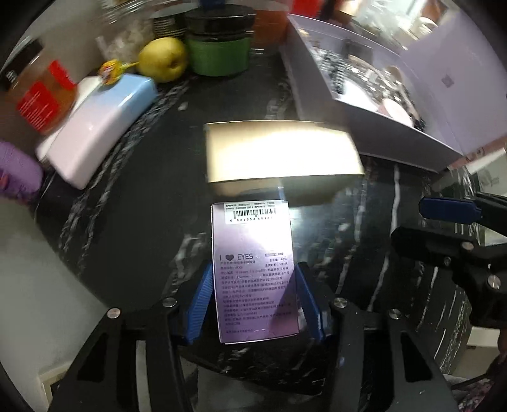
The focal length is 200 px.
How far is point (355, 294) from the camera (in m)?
0.13
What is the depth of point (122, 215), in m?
0.12
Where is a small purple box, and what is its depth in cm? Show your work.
Pixel: (252, 239)
Endpoints: (213, 274), (293, 267)
Size in the image = √((293 − 213)² + (274 − 267)²) = 80 px
Physical size ≈ 4.7 cm
Distance from the camera = focal length × physical size ÷ size in the image = 200 × 4.7 ÷ 80 = 11.8 cm
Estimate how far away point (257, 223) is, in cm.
11.8
